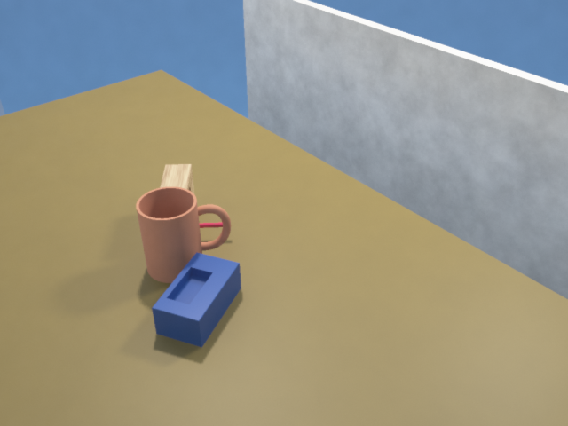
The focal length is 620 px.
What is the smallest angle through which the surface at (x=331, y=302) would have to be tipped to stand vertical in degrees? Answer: 90
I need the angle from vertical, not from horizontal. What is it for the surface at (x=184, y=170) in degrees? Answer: 90
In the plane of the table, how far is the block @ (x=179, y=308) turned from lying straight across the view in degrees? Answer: 69
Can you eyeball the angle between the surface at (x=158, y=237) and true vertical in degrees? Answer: 0
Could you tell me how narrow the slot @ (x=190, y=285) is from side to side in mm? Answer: 27
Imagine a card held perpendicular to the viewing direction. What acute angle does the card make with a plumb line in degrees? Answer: 35
